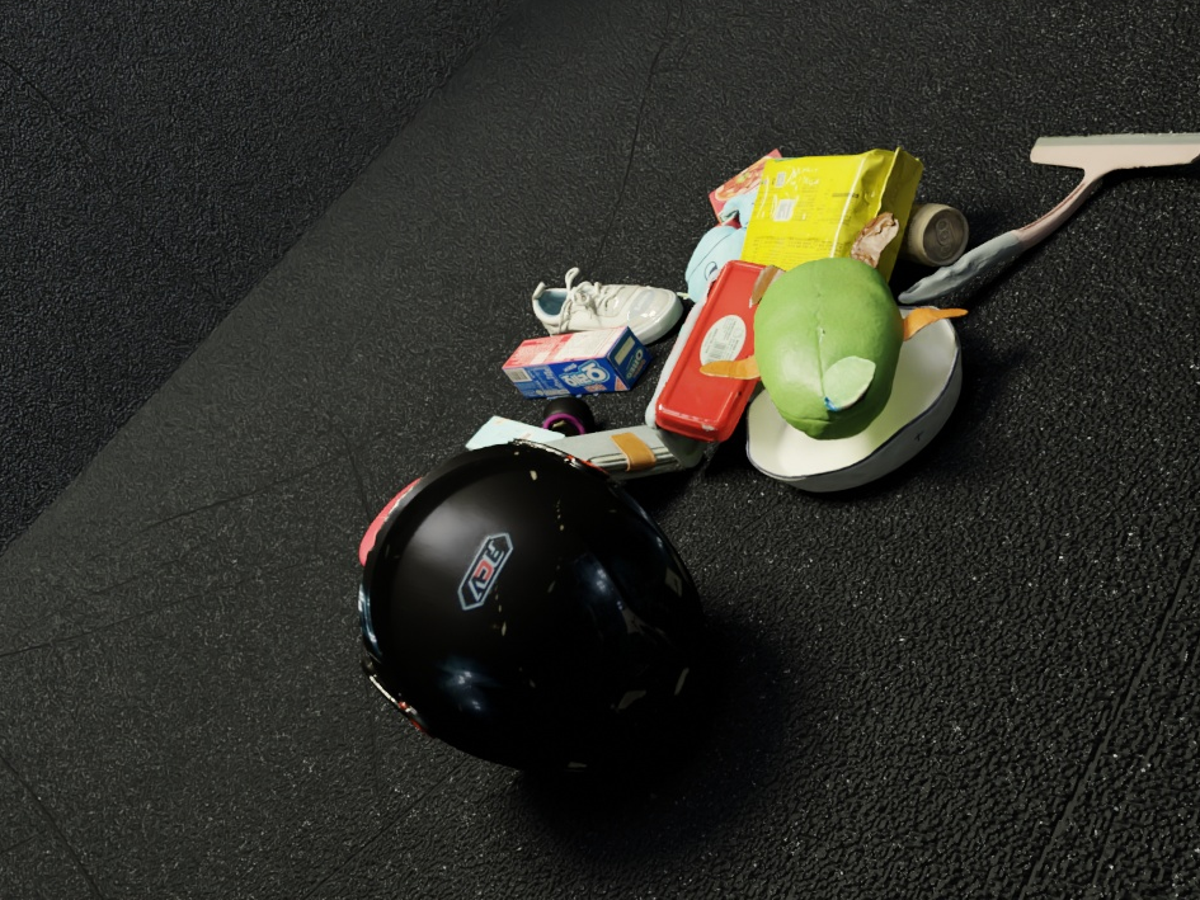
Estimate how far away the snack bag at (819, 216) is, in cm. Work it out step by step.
Edge pixels: (749, 217), (914, 201)
Real size: about 16.7 cm
Size in the image = sqrt((914 - 749)^2 + (217 - 201)^2) = 166 px
Focal length: about 1170 px
Distance from the camera = focal length * real size / size in the image = 1170 * 16.7 / 166 = 117.7 cm
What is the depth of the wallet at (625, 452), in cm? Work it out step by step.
Edge pixels: (548, 443), (703, 455)
Real size: about 15.2 cm
Size in the image = sqrt((703 - 548)^2 + (455 - 443)^2) = 155 px
Distance from the camera = focal length * real size / size in the image = 1170 * 15.2 / 155 = 114.7 cm
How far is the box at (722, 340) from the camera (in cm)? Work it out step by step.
Edge pixels: (761, 265), (685, 436)
Real size: about 18.0 cm
Size in the image = sqrt((761 - 685)^2 + (436 - 265)^2) = 187 px
Distance from the camera = focal length * real size / size in the image = 1170 * 18.0 / 187 = 112.6 cm
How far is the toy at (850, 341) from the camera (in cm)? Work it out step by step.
Edge pixels: (882, 216), (740, 381)
Real size: about 18.3 cm
Size in the image = sqrt((882 - 740)^2 + (381 - 216)^2) = 218 px
Distance from the camera = focal length * real size / size in the image = 1170 * 18.3 / 218 = 98.2 cm
